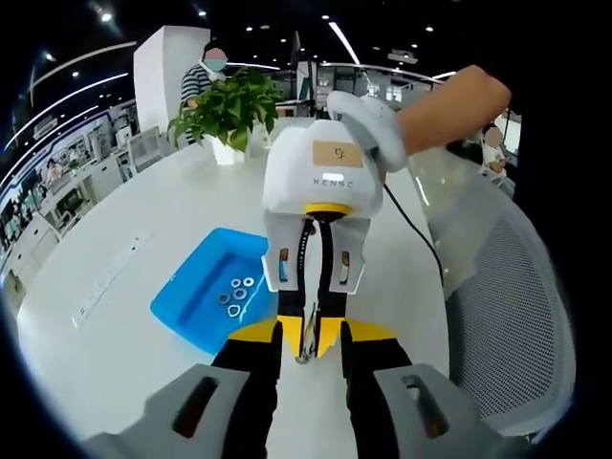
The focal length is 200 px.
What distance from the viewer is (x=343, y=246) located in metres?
0.159

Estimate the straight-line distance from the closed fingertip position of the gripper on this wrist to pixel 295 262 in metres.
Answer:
0.055

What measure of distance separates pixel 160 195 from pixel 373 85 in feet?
20.985

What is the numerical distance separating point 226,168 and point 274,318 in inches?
22.19

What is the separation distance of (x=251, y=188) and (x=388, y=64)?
628.6cm

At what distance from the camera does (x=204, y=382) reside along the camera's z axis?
50mm

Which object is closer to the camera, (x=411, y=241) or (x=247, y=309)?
(x=247, y=309)

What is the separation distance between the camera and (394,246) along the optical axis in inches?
13.33

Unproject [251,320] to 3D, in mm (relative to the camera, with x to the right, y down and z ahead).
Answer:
(-67, 102, 205)

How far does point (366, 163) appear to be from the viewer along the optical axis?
0.096 metres

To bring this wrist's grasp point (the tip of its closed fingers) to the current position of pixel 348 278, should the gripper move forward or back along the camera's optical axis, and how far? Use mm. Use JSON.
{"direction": "forward", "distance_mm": 43}

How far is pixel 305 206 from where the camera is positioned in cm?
10.3

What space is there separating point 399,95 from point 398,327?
646.5 cm

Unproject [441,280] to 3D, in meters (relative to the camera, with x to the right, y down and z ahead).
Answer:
(0.214, 0.082, 0.273)

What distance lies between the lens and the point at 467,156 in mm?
3672

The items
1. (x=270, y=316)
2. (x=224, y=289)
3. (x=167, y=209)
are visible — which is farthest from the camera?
(x=167, y=209)

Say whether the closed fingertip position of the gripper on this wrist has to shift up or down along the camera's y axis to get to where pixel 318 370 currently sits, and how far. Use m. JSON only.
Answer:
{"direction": "down", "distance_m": 0.095}

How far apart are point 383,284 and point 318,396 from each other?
0.180m

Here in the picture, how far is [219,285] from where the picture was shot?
266mm

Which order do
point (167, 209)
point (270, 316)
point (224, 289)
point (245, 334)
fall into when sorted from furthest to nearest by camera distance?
point (167, 209)
point (224, 289)
point (270, 316)
point (245, 334)

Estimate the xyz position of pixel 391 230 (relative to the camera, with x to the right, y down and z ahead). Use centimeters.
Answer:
(15.8, 0.2, 37.2)

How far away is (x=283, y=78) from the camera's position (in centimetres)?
464.3

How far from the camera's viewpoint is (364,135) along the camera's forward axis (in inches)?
3.95

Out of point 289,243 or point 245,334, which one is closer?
point 245,334

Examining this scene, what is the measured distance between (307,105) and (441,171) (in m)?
2.701

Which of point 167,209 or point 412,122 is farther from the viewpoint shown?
point 167,209

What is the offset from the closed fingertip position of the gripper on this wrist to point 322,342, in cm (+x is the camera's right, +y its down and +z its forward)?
(0.7, 3.8, 3.8)
